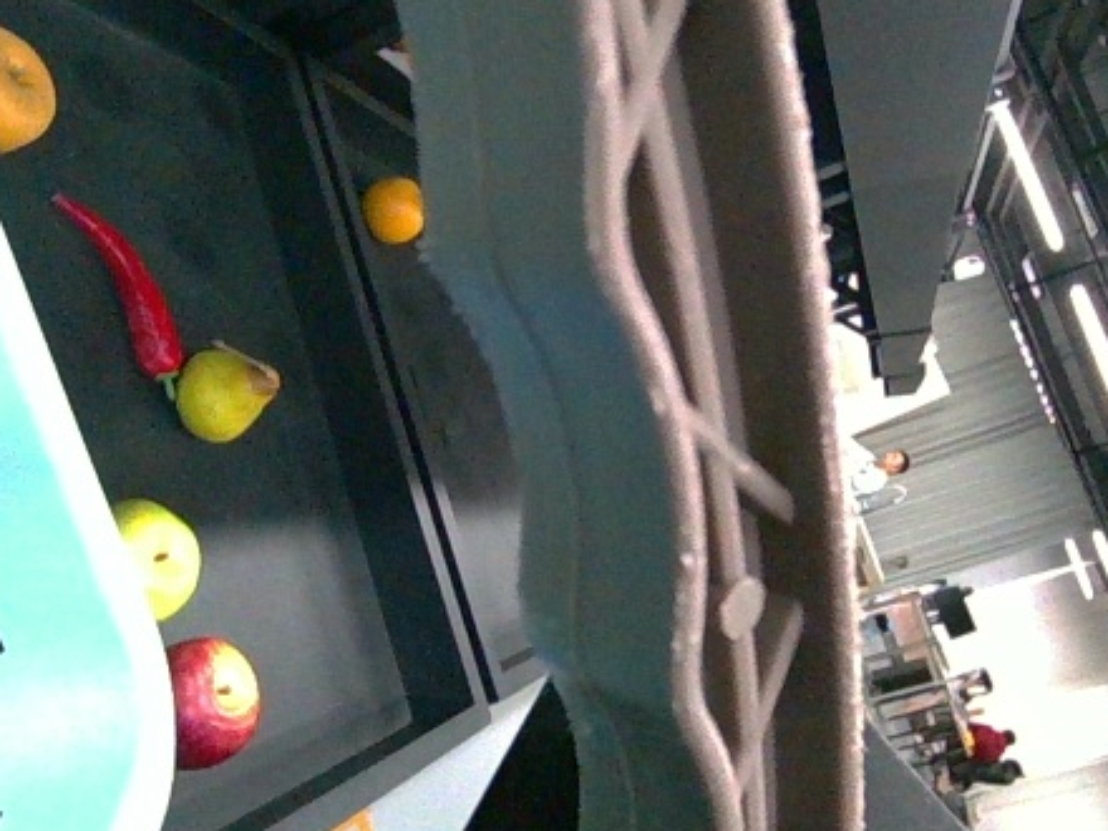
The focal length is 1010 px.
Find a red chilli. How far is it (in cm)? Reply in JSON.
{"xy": [159, 351], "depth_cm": 72.8}
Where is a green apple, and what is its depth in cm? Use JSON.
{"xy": [164, 547], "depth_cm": 61.4}
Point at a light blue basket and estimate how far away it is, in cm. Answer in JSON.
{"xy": [31, 744], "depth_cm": 22.5}
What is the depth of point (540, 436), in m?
0.067
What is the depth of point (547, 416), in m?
0.066
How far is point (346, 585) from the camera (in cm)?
91.1
